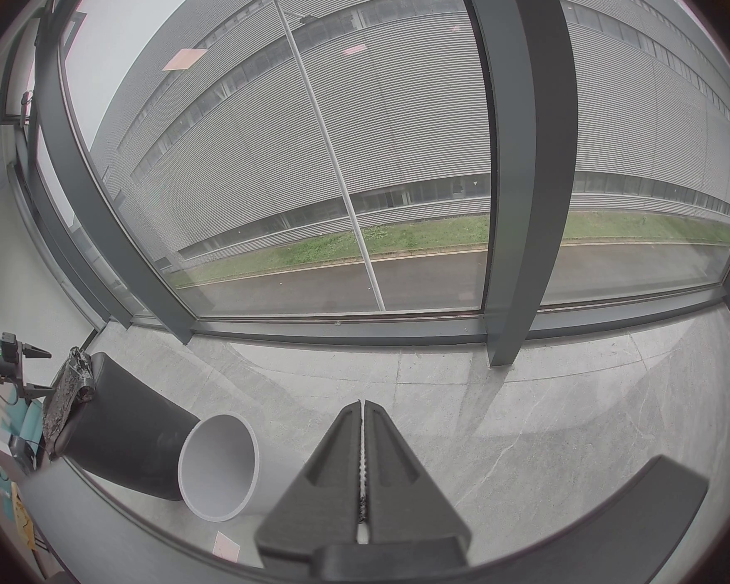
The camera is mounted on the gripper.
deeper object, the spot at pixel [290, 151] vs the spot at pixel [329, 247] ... the spot at pixel [329, 247]
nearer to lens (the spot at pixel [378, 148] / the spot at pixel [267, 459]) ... the spot at pixel [267, 459]
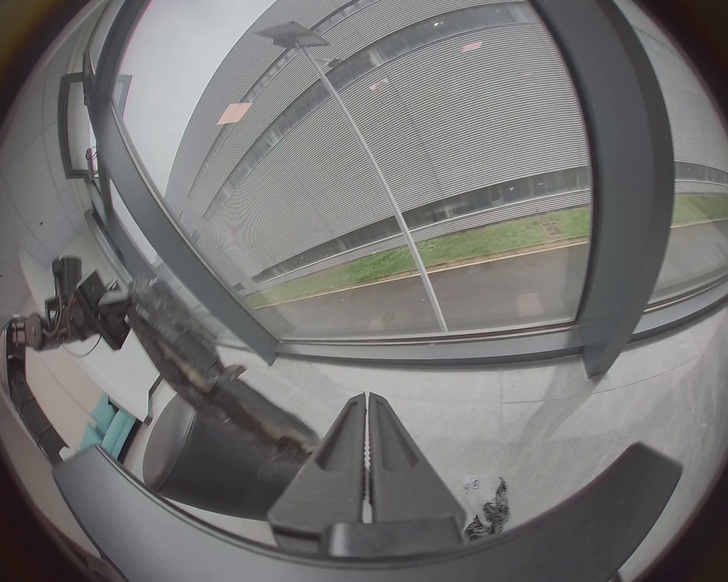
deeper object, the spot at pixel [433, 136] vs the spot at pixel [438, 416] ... the spot at pixel [438, 416]
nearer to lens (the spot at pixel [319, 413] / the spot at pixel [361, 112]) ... the spot at pixel [361, 112]
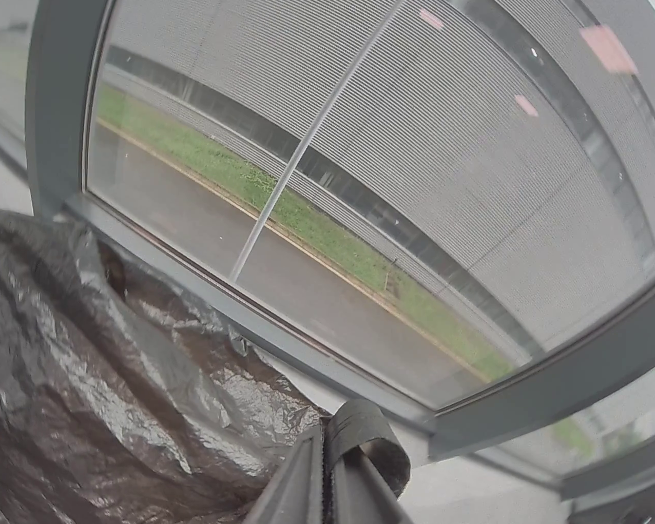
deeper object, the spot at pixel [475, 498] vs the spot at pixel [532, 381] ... the spot at pixel [475, 498]
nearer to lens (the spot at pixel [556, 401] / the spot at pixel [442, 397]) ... the spot at pixel [556, 401]
